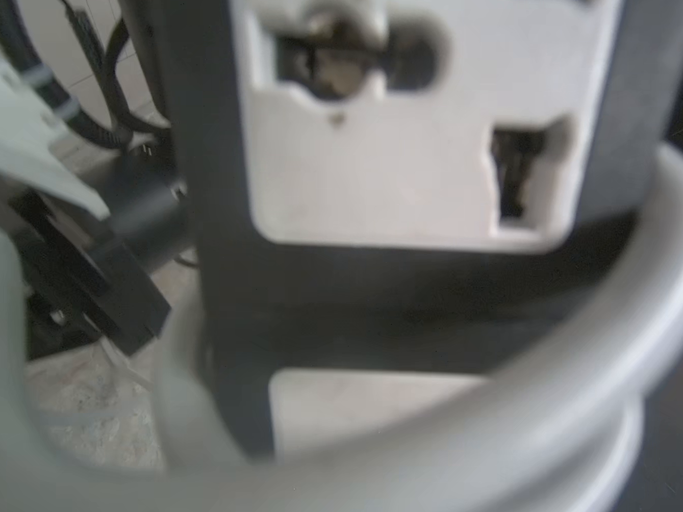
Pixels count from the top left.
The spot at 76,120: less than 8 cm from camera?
Nope

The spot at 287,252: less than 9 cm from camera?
Yep

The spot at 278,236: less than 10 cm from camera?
Yep

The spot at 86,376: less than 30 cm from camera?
Nope

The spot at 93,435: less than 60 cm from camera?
Yep

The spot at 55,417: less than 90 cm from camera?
Yep

